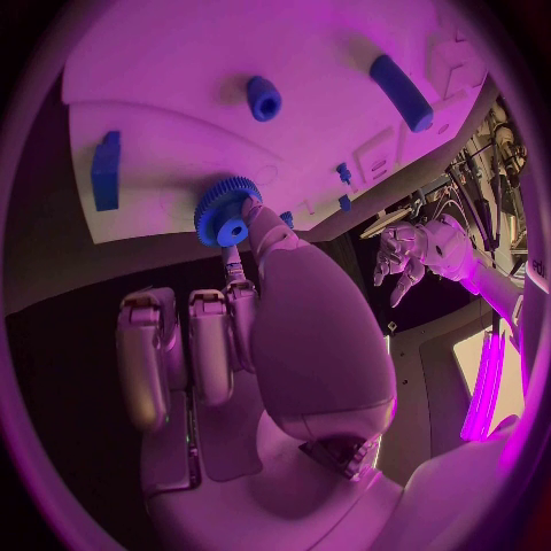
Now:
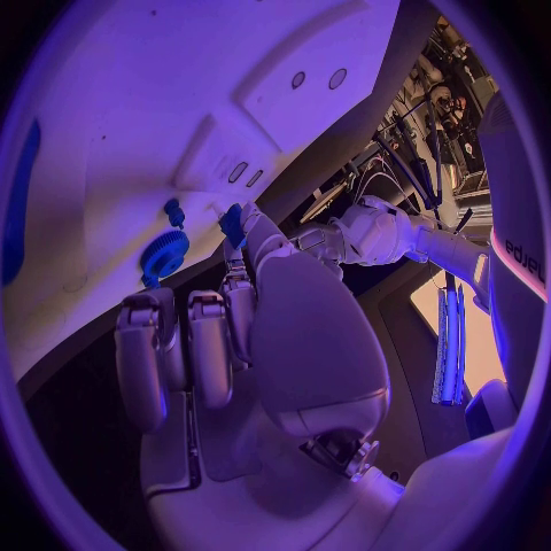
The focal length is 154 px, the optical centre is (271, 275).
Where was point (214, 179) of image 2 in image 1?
[369, 164]
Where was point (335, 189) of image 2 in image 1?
[399, 213]
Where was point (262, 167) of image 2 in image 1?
[386, 169]
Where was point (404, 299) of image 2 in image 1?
[447, 347]
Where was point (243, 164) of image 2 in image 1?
[382, 162]
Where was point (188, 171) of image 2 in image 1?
[367, 151]
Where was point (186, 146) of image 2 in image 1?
[373, 136]
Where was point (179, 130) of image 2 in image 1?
[378, 126]
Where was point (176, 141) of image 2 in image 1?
[373, 131]
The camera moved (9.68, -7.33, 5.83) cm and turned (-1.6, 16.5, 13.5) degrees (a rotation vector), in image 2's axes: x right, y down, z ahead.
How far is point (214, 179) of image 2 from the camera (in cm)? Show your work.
Match in image 1: (369, 164)
Lens distortion: too large to triangulate
Estimated depth ≈ 11.9 cm
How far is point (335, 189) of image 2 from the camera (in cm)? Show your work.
Match in image 1: (399, 213)
Lens distortion: too large to triangulate
Estimated depth ≈ 133.9 cm
